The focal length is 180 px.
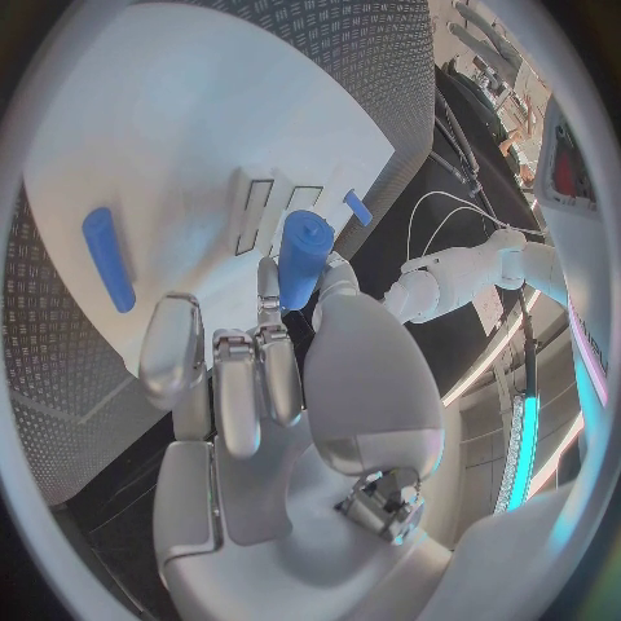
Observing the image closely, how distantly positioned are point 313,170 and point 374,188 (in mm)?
227

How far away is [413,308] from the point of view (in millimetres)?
289

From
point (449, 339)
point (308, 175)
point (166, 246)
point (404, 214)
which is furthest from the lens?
point (449, 339)

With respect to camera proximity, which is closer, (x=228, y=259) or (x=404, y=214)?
(x=228, y=259)

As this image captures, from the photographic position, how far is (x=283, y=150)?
103 mm

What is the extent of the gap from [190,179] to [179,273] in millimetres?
61

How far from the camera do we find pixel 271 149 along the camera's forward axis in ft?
0.31

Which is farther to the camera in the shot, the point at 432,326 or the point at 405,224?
the point at 432,326

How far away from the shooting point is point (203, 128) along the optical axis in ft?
0.19

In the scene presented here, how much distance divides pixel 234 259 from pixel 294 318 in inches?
37.06

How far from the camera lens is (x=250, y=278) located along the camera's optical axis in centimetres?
20.4

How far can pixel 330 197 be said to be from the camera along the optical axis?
200 millimetres

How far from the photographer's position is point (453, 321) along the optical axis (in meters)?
0.84

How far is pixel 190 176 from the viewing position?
0.07 metres

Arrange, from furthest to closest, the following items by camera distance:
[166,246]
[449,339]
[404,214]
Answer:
[449,339], [404,214], [166,246]

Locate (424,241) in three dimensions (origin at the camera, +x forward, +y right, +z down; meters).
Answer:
(0.616, 0.505, -0.230)

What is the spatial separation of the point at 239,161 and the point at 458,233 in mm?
865

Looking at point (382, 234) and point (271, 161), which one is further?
point (382, 234)

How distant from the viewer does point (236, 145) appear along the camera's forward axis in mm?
77

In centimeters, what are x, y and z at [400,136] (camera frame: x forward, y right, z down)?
(20.7, 15.5, -22.6)

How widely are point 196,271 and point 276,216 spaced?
7.3 centimetres

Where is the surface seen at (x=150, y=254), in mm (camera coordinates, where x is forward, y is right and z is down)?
(79, -92, -26)

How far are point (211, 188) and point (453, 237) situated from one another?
2.891 ft
